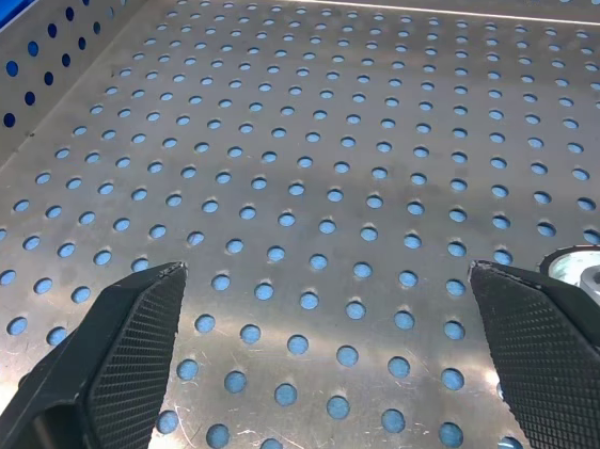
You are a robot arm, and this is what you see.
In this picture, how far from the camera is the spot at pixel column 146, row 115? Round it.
Approximately 0.22 meters.

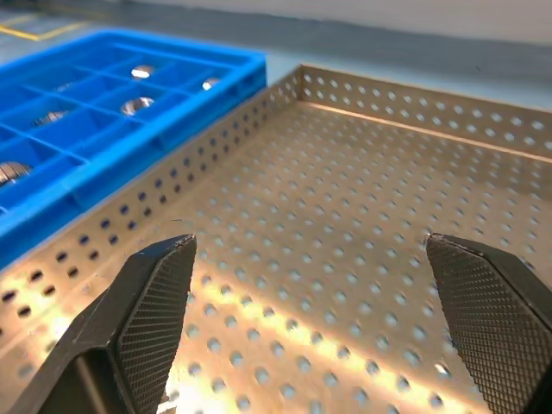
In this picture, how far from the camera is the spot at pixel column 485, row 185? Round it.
Approximately 0.29 meters.

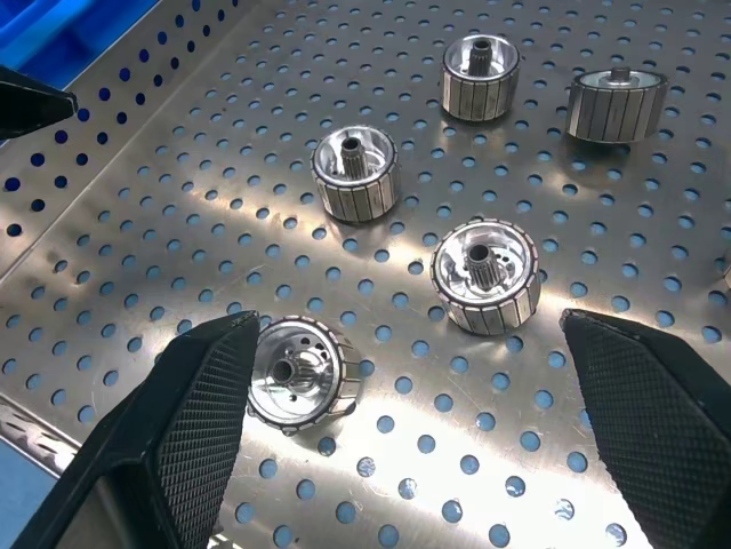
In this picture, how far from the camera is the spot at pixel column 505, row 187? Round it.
Approximately 0.23 meters.

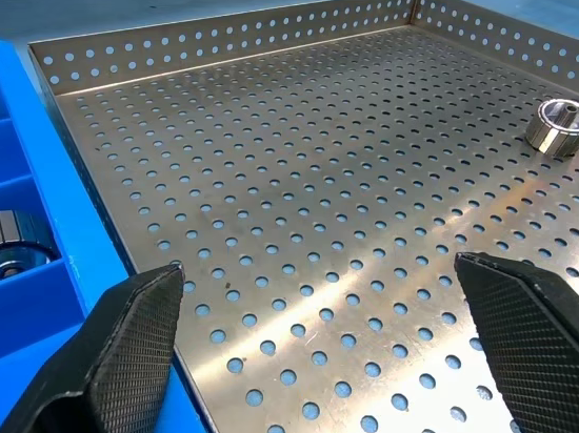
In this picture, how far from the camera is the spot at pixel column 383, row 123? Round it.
Approximately 0.31 meters.

